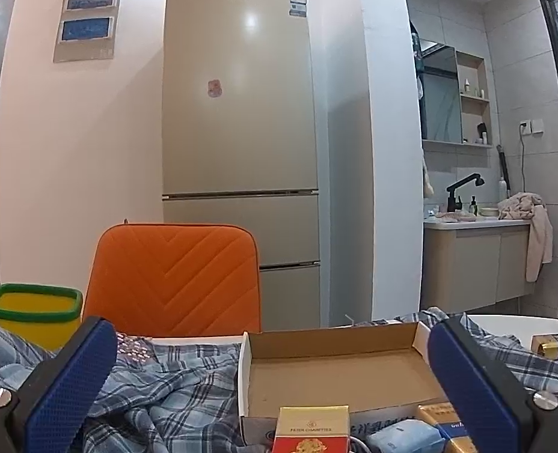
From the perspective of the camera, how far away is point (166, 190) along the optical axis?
1.13 metres

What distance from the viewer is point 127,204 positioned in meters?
1.56

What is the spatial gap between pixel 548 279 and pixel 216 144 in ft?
6.31

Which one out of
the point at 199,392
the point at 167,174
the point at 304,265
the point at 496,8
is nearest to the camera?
the point at 199,392

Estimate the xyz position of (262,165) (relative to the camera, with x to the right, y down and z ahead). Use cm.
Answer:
(-5.3, -19.8, 119.2)

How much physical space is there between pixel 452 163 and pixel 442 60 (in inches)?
24.34

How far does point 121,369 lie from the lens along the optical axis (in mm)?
374

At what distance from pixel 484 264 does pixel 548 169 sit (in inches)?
30.77

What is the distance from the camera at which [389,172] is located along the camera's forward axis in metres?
1.39

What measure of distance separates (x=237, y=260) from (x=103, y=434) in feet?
1.33

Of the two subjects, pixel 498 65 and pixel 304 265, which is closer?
pixel 304 265

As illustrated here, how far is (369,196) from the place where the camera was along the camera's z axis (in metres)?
1.42

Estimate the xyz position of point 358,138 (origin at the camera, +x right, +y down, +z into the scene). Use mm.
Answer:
(329, -363, 1478)

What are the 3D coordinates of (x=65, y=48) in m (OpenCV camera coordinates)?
(-1.037, -0.857, 1.424)

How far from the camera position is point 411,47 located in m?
1.38

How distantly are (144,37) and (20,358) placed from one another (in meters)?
1.71

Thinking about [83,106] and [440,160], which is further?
[440,160]

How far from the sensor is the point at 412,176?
4.634ft

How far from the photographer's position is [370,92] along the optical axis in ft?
4.43

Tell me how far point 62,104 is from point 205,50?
0.84m

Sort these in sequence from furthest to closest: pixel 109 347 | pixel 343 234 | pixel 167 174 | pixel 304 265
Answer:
pixel 343 234 → pixel 304 265 → pixel 167 174 → pixel 109 347

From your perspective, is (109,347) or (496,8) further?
(496,8)

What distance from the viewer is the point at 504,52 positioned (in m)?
1.88
